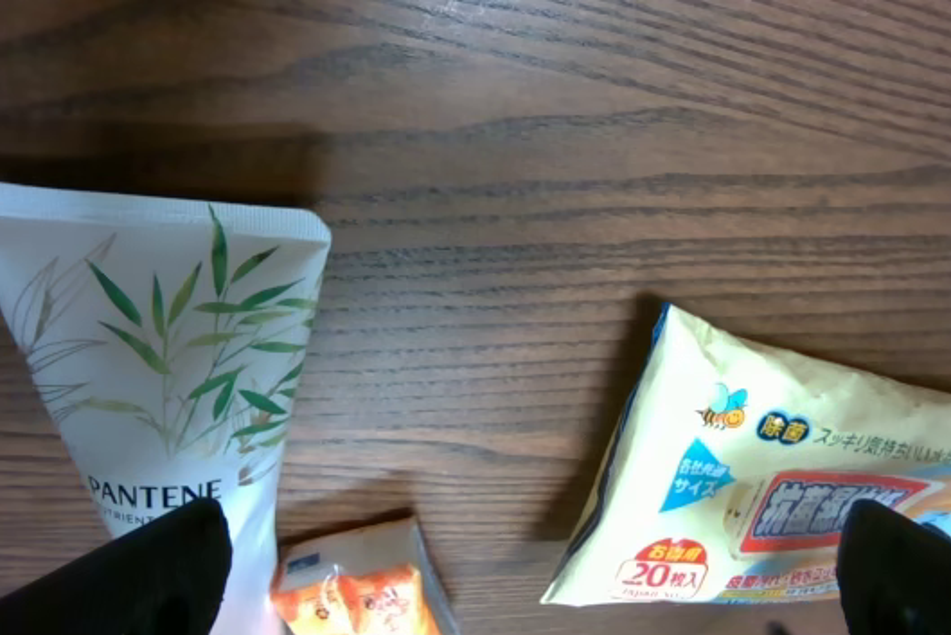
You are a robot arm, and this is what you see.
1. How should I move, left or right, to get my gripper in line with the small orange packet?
left
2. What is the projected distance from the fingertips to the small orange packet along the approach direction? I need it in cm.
6.7
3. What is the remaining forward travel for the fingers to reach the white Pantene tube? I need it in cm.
5.1
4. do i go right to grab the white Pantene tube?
nope
